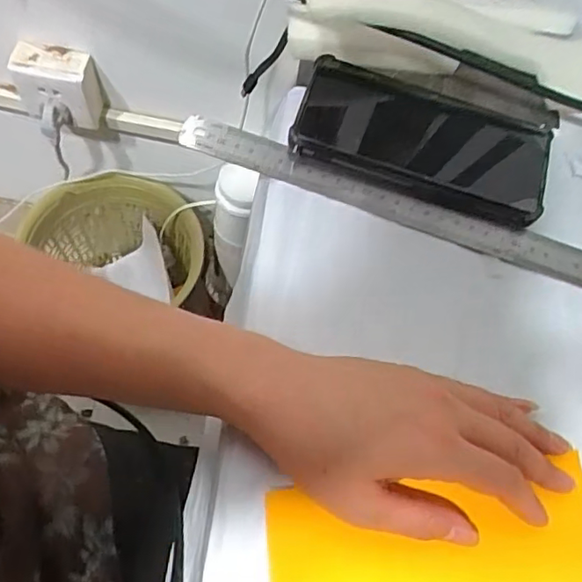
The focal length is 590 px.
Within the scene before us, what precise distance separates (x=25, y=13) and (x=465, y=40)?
0.511 m

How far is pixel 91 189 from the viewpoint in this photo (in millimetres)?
890

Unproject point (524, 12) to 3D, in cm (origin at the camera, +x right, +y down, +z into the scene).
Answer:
(16.9, -20.2, 42.7)

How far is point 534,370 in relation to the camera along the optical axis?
1.095 ft

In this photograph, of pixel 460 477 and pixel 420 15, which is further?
pixel 420 15

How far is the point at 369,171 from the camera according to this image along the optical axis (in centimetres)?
37.8

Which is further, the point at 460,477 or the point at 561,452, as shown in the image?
the point at 561,452

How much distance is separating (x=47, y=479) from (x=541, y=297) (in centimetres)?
33.7

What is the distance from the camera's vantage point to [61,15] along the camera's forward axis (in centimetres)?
66.1

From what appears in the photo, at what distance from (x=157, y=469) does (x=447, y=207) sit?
0.260 m

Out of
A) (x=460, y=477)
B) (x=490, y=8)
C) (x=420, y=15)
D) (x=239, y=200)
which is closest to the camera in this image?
(x=460, y=477)

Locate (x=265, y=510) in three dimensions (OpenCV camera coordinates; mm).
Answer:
(-13, 110, 296)

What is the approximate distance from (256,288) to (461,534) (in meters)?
0.170

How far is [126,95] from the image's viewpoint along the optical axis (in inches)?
29.77

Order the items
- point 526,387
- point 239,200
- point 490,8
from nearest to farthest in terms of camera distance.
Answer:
point 526,387 < point 490,8 < point 239,200

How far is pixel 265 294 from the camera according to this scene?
1.132 feet

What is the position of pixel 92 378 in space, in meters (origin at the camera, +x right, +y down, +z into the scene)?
(-0.102, 0.045, 0.302)

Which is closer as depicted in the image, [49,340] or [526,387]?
[49,340]

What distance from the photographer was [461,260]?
1.192 feet

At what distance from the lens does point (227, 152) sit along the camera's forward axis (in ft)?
1.245

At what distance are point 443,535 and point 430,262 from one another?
156 mm

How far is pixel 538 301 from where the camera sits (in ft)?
1.158

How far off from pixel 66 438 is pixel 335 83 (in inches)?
12.58
